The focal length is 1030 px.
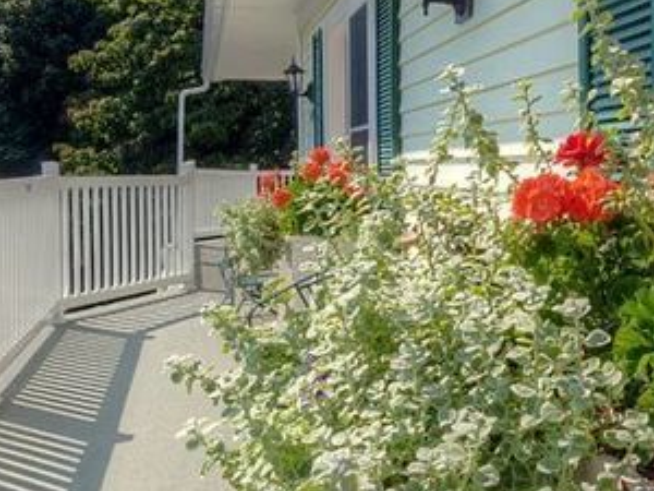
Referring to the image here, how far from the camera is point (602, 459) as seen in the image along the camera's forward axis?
144cm

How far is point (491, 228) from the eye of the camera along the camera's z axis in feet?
6.57

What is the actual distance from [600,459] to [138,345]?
16.7 feet

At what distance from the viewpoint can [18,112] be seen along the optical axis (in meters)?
25.1

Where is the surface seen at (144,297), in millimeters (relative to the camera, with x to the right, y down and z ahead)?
(-1413, 410, 8702)

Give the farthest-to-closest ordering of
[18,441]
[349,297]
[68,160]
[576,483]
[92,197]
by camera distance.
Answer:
[68,160]
[92,197]
[18,441]
[349,297]
[576,483]

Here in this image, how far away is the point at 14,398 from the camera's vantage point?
5055 mm

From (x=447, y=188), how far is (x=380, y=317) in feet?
2.40

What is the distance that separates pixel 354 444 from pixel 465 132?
0.81m

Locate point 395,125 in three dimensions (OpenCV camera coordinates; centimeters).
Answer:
(40, -67, 573)

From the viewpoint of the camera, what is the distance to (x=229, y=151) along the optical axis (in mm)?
22998

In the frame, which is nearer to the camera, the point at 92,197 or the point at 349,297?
the point at 349,297

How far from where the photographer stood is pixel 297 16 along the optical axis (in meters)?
10.5

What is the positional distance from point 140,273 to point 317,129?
2059 mm

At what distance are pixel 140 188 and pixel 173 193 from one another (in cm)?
64

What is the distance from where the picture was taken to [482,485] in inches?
48.8

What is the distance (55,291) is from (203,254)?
7.15ft

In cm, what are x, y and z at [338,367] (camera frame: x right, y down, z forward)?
(2, 17, 150)

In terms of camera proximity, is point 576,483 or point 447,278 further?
point 447,278

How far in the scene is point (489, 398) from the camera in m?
1.31

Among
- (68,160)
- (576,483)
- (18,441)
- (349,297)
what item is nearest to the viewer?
(576,483)

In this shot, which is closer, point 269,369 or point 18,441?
point 269,369

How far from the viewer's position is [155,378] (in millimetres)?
5339
